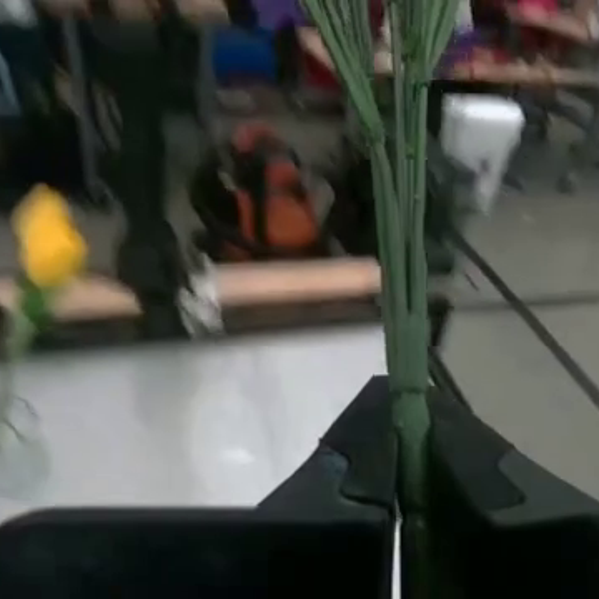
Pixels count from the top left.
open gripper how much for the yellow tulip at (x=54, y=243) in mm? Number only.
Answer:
49
